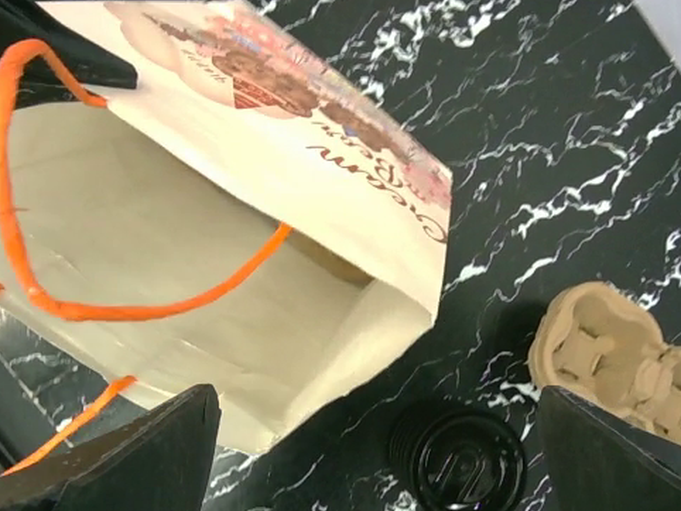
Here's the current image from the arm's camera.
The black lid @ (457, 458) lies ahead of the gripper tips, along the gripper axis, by 11.0 cm.
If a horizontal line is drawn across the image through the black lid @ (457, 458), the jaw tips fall above it.
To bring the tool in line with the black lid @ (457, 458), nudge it right.
